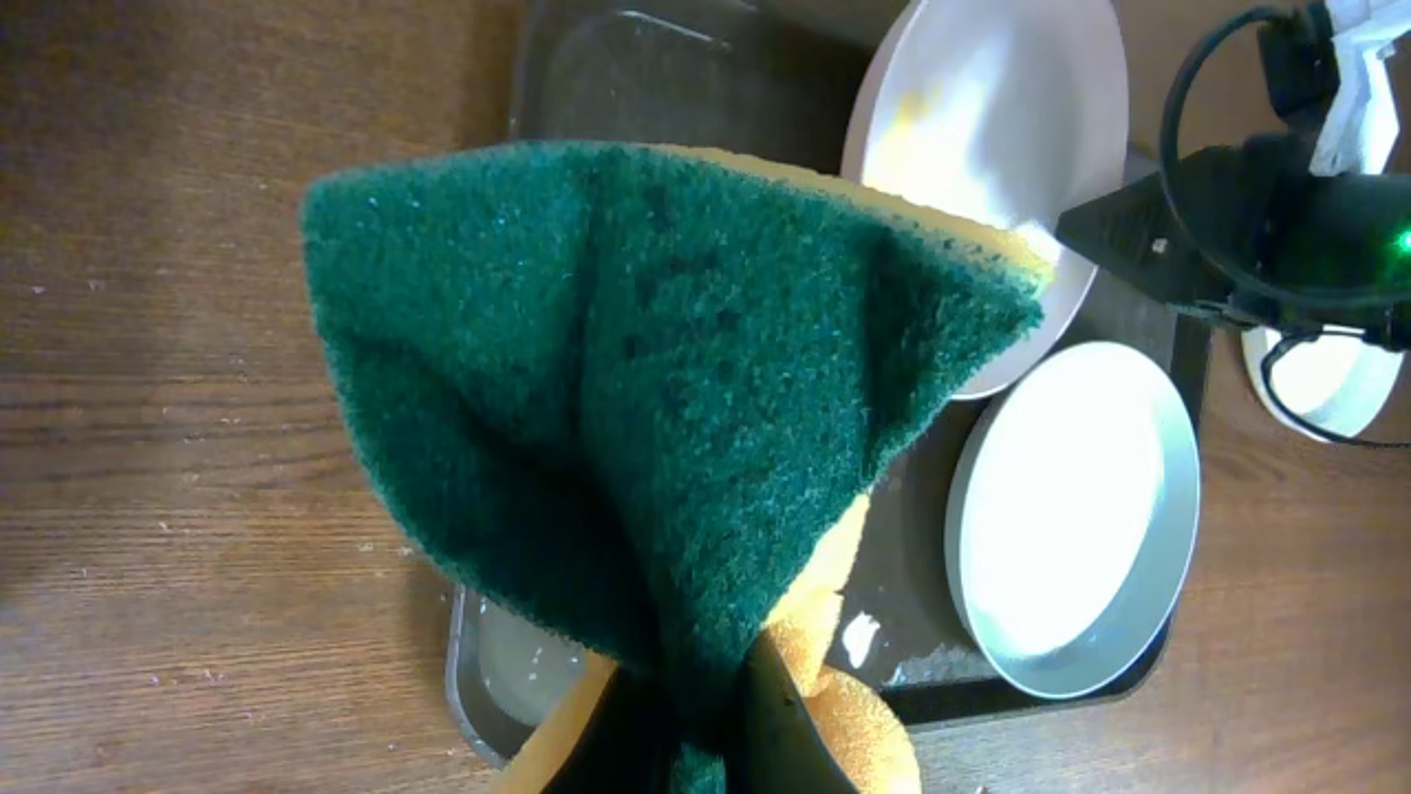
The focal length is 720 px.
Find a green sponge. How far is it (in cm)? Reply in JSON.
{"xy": [653, 334], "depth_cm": 7.5}
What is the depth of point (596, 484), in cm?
8.1
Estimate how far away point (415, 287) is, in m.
0.07
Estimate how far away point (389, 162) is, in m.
0.24
